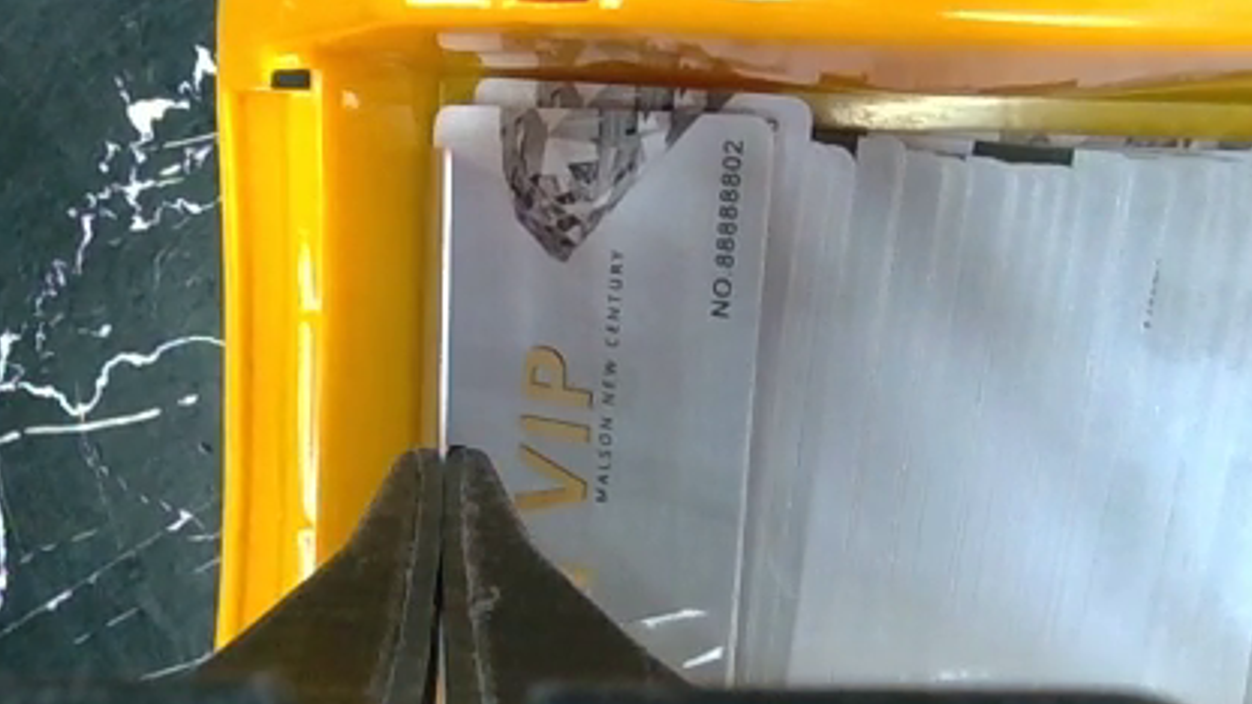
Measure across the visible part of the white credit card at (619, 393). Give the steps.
Real size ~ 4.8 cm
Opposite edges: (445, 387), (754, 399)
Apparent size = sqrt((754 - 445)**2 + (399 - 387)**2) = 309 px
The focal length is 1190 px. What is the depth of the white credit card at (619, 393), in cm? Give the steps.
Distance from the camera = focal length * real size / apparent size = 1190 * 4.8 / 309 = 18.5 cm
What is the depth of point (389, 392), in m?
0.179
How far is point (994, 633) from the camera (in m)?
0.169
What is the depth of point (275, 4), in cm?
14.7
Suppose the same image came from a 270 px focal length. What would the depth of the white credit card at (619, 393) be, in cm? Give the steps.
Distance from the camera = focal length * real size / apparent size = 270 * 4.8 / 309 = 4.2 cm
